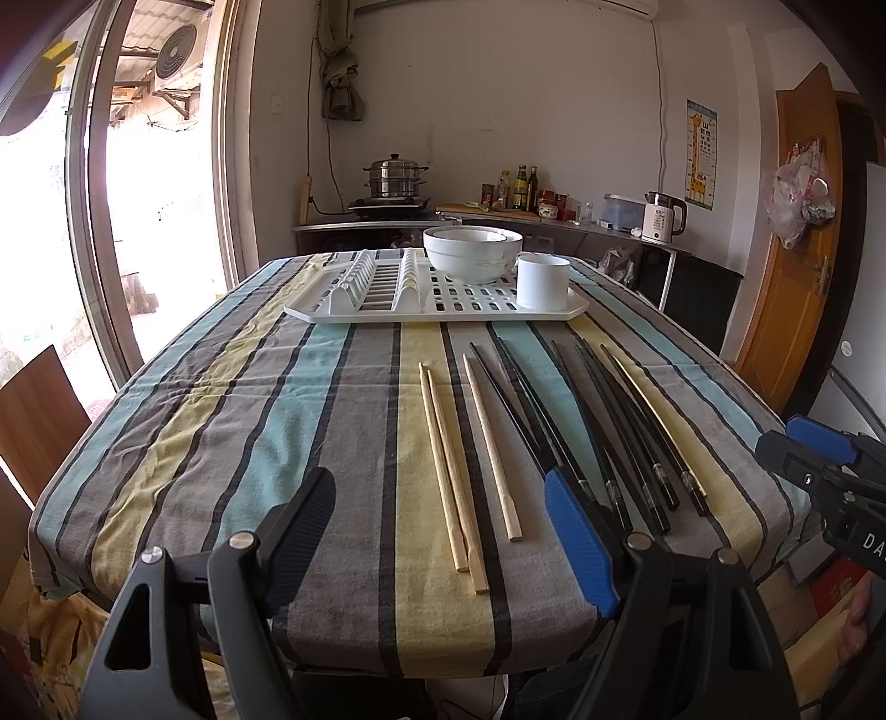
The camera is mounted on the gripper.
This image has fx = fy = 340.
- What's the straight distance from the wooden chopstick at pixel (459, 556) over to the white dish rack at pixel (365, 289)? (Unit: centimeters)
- approx 39.4 centimeters
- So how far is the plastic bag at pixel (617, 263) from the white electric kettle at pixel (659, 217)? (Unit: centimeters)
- Straight line: 39.1 centimeters.
